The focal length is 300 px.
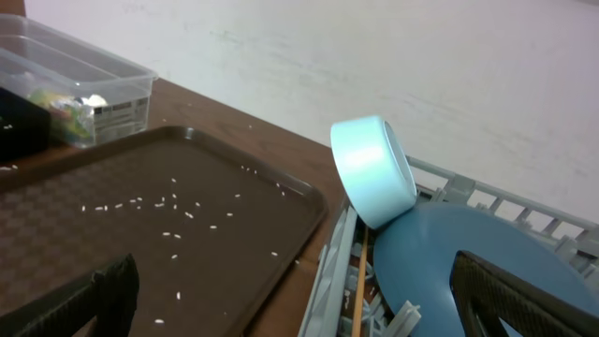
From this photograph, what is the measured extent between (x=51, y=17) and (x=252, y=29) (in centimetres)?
60.4

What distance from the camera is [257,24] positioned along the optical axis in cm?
60.8

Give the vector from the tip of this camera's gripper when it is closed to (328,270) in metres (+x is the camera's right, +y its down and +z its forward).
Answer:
(0.028, 0.052, 0.162)

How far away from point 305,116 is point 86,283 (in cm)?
58.7

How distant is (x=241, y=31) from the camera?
62.6cm

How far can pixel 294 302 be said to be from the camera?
29.2 cm

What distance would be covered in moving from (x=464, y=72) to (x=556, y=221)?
0.868 feet

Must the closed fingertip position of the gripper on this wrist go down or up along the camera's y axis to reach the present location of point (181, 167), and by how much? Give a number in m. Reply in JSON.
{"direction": "up", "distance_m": 0.035}

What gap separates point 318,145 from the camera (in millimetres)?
635

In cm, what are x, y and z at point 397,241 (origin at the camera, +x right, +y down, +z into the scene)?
(8.7, 6.4, 26.1)

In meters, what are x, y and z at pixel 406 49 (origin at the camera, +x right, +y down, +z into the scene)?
(0.193, -0.207, 0.530)

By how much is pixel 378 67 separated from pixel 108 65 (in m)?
0.462

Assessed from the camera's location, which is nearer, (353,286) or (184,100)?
(353,286)

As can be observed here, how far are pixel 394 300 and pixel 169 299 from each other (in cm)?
18.7

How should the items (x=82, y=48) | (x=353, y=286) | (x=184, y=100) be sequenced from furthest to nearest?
(x=184, y=100) > (x=82, y=48) > (x=353, y=286)

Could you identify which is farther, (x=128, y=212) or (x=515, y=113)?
(x=515, y=113)

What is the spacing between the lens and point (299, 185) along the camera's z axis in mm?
463

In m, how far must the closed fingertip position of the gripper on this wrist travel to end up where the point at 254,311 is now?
0.199

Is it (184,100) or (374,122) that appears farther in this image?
(184,100)

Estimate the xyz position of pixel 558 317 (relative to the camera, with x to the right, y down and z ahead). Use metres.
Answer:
(0.053, 0.030, 0.061)

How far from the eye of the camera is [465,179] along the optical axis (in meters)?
0.427

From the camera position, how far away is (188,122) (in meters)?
0.571

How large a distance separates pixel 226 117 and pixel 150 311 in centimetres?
44.9

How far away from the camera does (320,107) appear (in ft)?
2.035

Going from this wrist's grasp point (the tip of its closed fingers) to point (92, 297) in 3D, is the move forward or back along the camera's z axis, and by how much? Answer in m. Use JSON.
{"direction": "back", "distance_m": 0.025}

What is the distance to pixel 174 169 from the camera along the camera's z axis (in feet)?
1.391

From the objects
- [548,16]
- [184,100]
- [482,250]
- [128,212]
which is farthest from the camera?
[184,100]
